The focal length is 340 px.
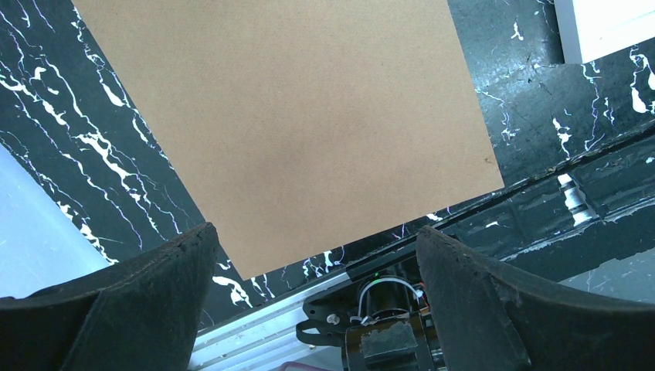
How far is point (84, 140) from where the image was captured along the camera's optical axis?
354mm

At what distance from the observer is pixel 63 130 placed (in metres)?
0.35

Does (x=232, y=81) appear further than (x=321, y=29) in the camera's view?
Yes

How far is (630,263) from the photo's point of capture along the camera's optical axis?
1.147 ft

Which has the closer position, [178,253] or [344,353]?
[178,253]

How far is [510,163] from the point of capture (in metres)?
0.32

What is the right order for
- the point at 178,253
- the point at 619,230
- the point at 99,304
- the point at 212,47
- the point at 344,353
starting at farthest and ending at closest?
the point at 619,230, the point at 212,47, the point at 344,353, the point at 178,253, the point at 99,304

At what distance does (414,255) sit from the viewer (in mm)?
372

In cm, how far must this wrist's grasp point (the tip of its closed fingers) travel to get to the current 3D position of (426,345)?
16.7

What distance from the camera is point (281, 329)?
42.5 centimetres

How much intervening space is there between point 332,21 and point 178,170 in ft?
0.71

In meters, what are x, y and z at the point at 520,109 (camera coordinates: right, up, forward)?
(0.183, 0.073, 0.306)

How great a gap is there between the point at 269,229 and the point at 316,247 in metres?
0.06

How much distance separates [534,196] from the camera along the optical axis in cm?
33.6

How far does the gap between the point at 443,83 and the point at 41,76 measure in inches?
15.61

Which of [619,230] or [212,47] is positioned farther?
[619,230]

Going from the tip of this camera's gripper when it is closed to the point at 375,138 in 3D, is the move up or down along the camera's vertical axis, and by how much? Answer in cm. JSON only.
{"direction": "up", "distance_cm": 6.6}

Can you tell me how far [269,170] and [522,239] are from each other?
0.911ft

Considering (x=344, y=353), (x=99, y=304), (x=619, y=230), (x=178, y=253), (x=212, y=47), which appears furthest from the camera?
(x=619, y=230)

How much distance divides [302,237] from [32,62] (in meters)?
0.33

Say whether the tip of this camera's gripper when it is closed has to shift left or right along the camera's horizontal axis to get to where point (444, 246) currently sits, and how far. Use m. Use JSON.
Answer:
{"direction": "right", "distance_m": 0.045}

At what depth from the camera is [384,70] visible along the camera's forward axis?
0.995 feet

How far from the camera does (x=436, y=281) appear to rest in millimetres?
123

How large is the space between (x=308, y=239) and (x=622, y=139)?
0.32 metres

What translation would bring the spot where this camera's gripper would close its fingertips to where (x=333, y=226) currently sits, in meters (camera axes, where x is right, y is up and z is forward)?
(0.015, -0.023, 0.214)

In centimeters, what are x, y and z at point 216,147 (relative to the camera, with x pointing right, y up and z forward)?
(-10.8, 4.3, 34.4)

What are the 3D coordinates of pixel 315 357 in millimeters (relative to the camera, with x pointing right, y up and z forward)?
(-8, -221, 436)
